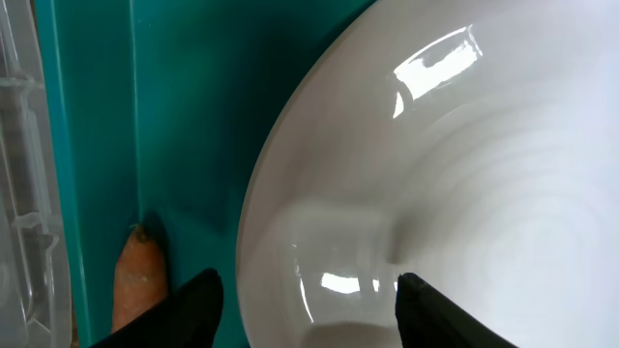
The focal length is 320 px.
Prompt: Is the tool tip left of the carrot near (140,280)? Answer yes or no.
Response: no

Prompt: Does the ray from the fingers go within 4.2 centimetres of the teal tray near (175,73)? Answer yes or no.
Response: no

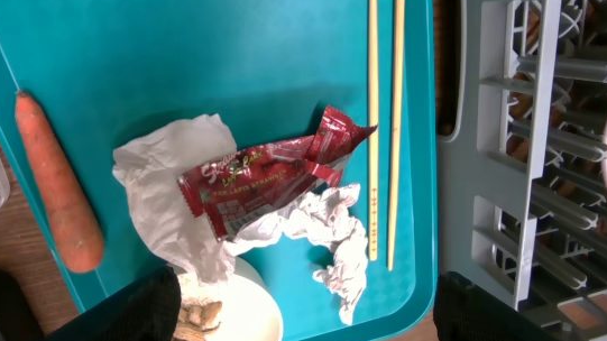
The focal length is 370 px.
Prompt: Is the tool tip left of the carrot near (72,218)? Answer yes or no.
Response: no

